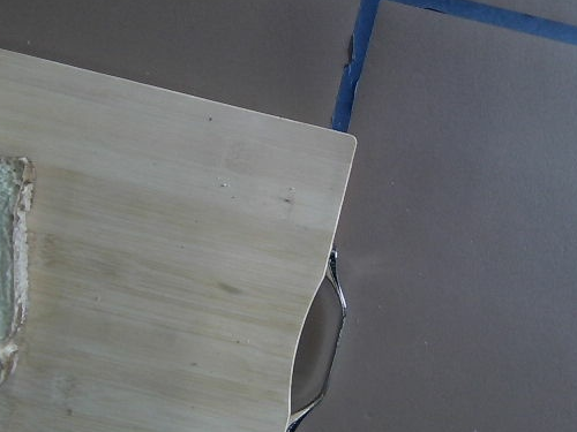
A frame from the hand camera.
Could you estimate how far the spot at pixel (542, 266) is from the camera? Answer: 31.8 centimeters
Looking at this photo, what's the depth of the spot at pixel (217, 410)? Answer: 30.3 centimeters
Any metal handle in view? Return a boolean. Answer: true
